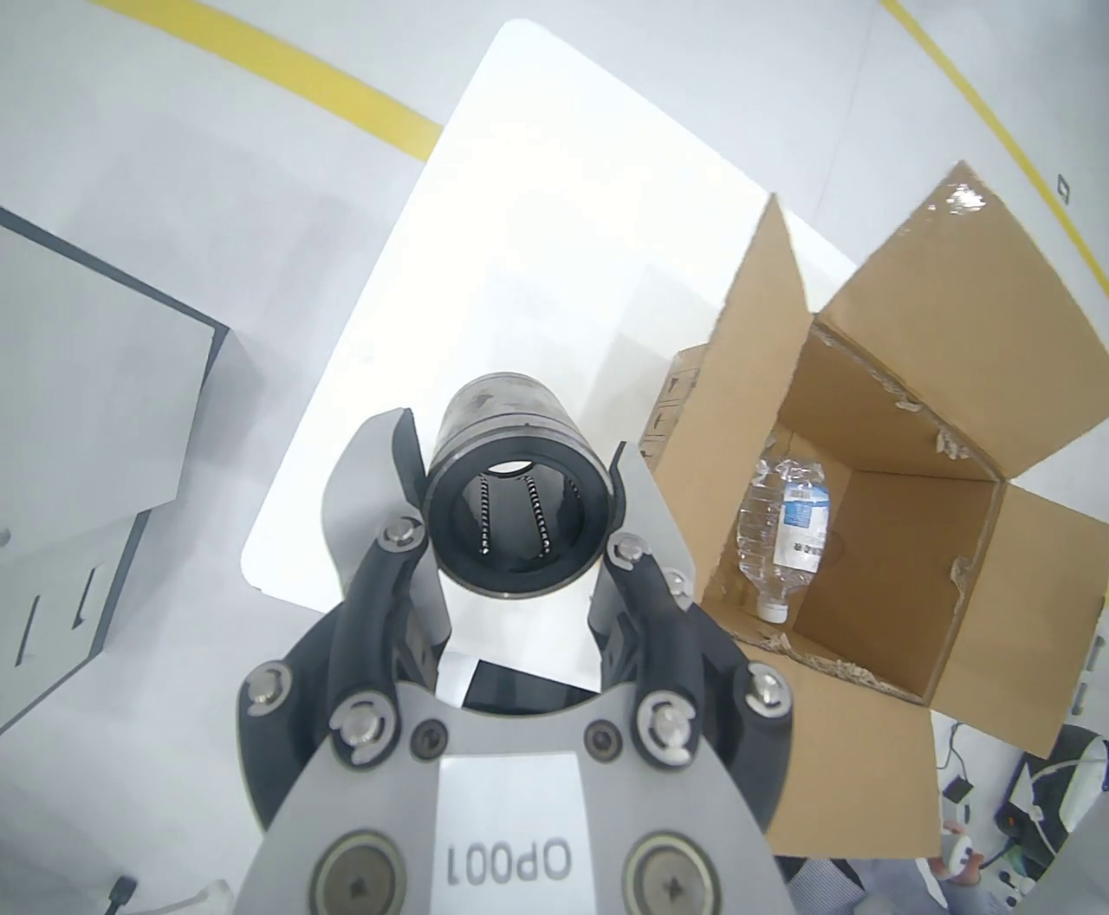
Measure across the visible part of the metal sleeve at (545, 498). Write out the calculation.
Real size ≈ 4.8 cm
Edges: (430, 464), (613, 518)
Size in the image = √((613 − 430)² + (518 − 464)²) = 191 px
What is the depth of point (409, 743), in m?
0.06
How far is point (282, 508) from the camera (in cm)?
34.8
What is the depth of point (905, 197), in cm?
136.4
